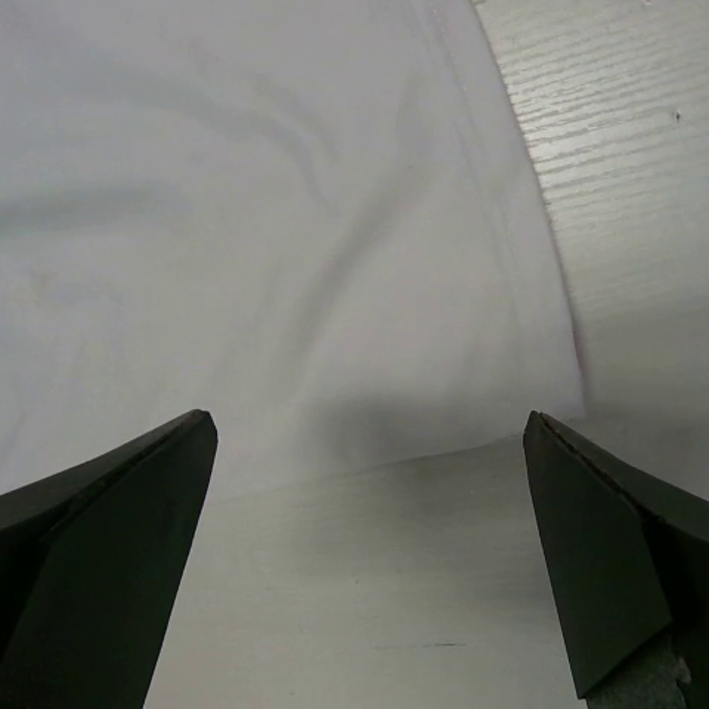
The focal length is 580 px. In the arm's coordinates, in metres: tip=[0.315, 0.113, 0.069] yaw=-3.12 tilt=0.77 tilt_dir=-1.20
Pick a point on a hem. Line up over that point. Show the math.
Hem: at (511, 282)
Where the gripper would land: (425, 383)
Offset right in the picture ~ 0.029 m
Offset up in the picture ~ 0.036 m
Picture right, in the arm's axes = (cos(yaw), sin(yaw)) = (cos(-3.12), sin(-3.12)) = (-1.000, -0.022)
Picture up, in the arm's axes = (-sin(yaw), cos(yaw)) = (0.022, -1.000)
Move = offset right * picture right + offset up * picture up = 0.029 * (-1.000, -0.022) + 0.036 * (0.022, -1.000) = (-0.028, -0.037) m
Target = tip + move = (0.315, 0.113) + (-0.028, -0.037) = (0.287, 0.076) m
Length of the move = sqrt((-0.028)**2 + (-0.037)**2) = 0.046 m
Lined up before the move (within 0.02 m)? 0.046 >= 0.02, so no
